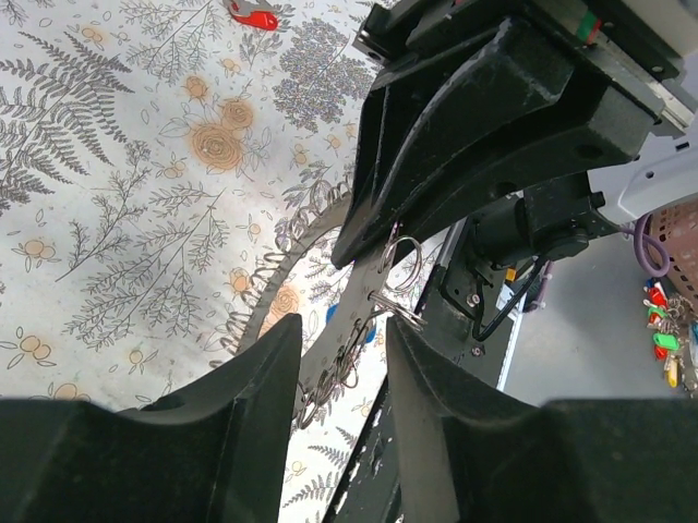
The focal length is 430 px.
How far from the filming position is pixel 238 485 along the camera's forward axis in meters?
0.07

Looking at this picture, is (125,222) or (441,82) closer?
(441,82)

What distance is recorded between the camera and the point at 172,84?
13.73 inches

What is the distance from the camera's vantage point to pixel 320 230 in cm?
38.0

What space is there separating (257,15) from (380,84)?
31.7 centimetres

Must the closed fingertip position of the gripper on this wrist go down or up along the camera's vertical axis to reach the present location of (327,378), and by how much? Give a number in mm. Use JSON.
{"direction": "down", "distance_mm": 24}

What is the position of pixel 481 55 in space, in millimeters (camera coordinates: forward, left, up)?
(102, -32, 52)

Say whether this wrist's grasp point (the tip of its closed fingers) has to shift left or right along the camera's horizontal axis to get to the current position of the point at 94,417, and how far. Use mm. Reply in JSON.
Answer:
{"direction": "left", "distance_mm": 19}

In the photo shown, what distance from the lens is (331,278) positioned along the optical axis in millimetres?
376

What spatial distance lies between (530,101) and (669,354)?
2.392 feet

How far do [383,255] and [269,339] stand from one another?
0.07 meters

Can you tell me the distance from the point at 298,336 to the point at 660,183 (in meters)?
0.32

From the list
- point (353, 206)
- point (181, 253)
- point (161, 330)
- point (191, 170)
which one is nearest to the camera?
point (353, 206)

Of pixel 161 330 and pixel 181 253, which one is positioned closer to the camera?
pixel 161 330

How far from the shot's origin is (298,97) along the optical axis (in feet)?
1.37

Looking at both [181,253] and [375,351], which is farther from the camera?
[375,351]

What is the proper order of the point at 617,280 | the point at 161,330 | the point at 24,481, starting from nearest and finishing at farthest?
the point at 24,481 → the point at 161,330 → the point at 617,280

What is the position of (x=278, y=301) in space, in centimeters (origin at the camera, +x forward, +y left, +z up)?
(34.4, 5.9, -2.8)

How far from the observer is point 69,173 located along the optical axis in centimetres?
28.9

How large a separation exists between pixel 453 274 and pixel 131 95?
333 millimetres

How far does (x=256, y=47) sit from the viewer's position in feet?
1.33

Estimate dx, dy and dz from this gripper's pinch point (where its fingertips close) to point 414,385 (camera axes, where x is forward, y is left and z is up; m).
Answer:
(-0.061, -0.017, -0.006)

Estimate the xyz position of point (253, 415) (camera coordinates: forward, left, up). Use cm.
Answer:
(7.8, 1.8, -2.8)

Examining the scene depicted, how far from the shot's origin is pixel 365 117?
0.613 feet

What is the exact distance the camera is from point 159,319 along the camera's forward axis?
0.29 metres

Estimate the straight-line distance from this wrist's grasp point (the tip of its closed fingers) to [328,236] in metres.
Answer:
0.24

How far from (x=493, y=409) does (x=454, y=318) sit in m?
0.38
